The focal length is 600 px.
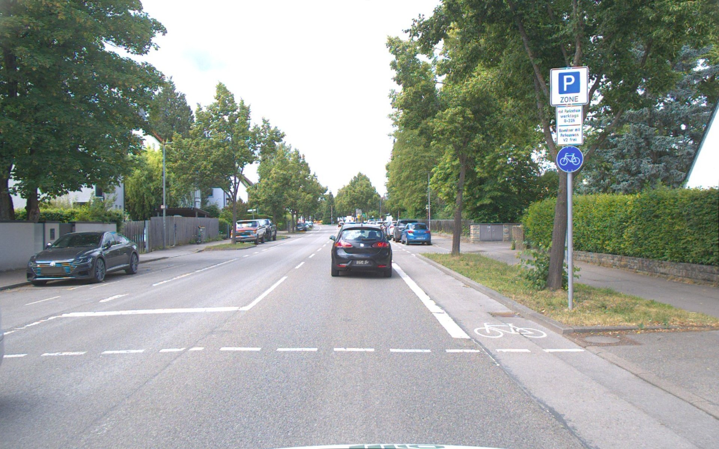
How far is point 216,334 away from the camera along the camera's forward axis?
324 inches

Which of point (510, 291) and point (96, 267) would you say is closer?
point (510, 291)

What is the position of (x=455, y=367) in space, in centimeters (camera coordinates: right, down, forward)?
(96, 149, 643)

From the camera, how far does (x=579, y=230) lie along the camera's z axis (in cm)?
2059

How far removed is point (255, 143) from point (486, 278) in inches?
1103

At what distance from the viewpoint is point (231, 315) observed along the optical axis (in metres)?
10.0

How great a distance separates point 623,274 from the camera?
53.8 ft

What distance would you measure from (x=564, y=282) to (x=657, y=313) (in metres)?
5.78

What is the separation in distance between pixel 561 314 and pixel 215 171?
32.5m

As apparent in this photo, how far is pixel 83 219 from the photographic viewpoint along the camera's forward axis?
1099 inches

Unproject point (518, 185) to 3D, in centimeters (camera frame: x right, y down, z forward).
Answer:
(1024, -227, 4052)

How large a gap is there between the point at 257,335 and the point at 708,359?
5411 mm

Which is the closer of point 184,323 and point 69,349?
point 69,349

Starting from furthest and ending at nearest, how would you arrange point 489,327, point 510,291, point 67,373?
1. point 510,291
2. point 489,327
3. point 67,373

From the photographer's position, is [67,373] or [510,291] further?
[510,291]

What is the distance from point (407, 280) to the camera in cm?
1616

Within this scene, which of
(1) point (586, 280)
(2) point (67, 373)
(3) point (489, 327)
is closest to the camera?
(2) point (67, 373)

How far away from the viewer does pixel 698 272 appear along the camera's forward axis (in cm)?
1368

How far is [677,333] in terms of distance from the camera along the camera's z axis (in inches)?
318

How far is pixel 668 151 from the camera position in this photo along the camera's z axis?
111ft

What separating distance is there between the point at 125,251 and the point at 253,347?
13.1m

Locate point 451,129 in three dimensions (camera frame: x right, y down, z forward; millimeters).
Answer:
(3138, -3176, 21998)

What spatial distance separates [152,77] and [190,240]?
23202 millimetres
